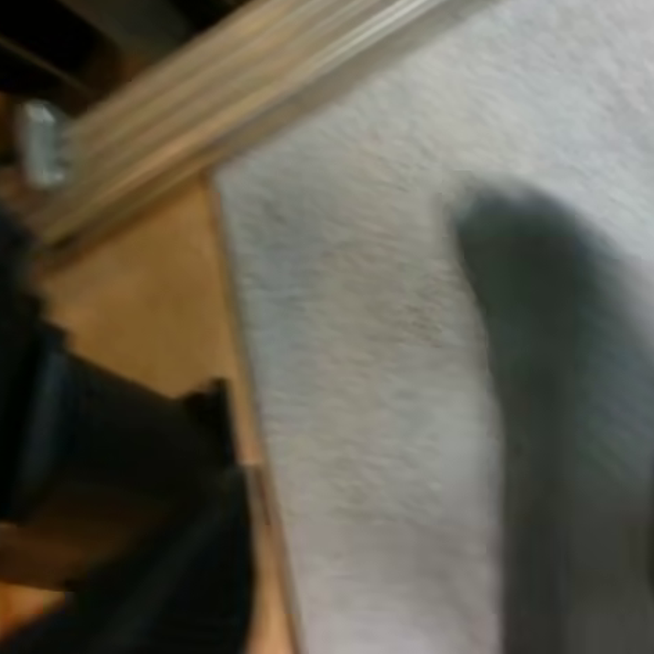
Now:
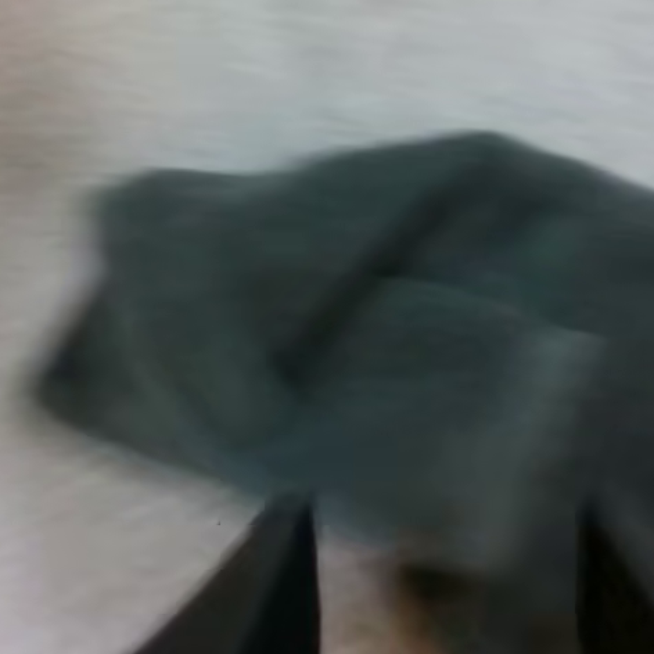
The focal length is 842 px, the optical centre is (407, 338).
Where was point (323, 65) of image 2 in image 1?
out of view
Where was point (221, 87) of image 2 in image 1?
[647, 291]
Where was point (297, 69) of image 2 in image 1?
out of view
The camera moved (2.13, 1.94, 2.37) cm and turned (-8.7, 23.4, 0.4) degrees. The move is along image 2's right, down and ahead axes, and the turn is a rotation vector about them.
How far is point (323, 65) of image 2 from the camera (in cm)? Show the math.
Same point in image 1: out of view, so can't triangulate
Depth ≈ 28.2 cm
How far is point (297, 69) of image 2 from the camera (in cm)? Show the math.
Same point in image 1: out of view, so can't triangulate
Depth ≈ 28.2 cm
